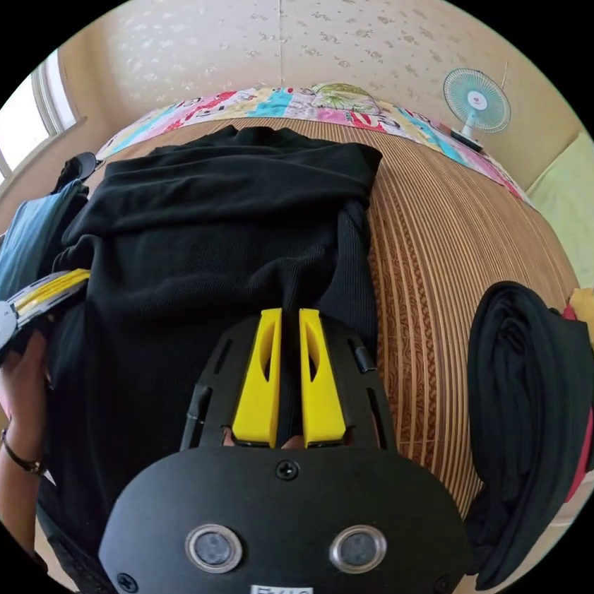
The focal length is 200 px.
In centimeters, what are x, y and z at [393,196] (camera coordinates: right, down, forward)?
(15.7, -16.6, 28.4)

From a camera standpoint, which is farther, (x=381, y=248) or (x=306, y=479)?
(x=381, y=248)

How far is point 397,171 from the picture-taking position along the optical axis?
0.334 meters

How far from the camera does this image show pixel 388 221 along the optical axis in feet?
0.825

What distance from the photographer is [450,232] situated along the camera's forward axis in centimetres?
25.5

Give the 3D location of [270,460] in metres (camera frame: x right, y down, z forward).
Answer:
(-0.007, 0.044, 0.042)

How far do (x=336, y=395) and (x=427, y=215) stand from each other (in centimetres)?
32.9

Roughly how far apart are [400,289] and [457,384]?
11.7cm

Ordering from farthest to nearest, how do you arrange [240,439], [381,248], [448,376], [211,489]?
1. [381,248]
2. [448,376]
3. [240,439]
4. [211,489]

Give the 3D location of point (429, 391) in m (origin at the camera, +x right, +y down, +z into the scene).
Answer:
(0.126, 0.084, 0.147)

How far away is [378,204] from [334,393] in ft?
0.948

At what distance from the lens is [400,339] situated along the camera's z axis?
6.77 inches

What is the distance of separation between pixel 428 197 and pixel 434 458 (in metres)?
0.394

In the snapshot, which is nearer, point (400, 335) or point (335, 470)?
point (335, 470)

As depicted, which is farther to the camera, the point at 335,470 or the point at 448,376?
the point at 448,376

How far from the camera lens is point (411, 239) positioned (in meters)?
0.237

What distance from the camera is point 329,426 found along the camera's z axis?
58mm

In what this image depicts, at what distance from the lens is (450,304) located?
19.2 centimetres

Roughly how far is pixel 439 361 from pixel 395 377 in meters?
0.055

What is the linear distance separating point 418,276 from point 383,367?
0.120 meters

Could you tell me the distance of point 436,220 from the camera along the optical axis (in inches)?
10.48

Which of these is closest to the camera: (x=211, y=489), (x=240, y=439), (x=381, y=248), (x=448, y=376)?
(x=211, y=489)

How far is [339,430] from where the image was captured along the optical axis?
0.057 meters
